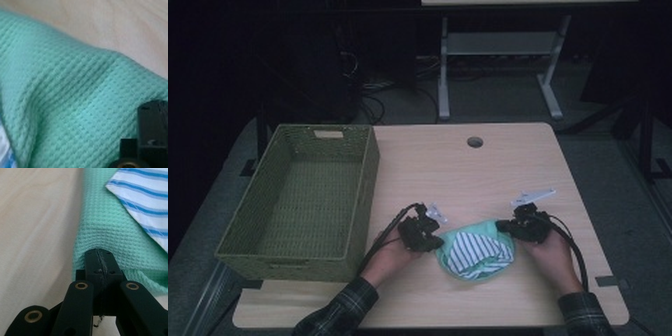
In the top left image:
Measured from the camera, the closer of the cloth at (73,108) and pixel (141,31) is the cloth at (73,108).
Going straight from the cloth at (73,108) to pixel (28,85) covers 1.6 centimeters.
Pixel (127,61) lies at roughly 10.2 centimeters from the camera.
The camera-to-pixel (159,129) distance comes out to 7.6 centimeters.
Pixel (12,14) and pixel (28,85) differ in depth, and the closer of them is pixel (28,85).
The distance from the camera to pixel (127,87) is 9.6 centimeters.
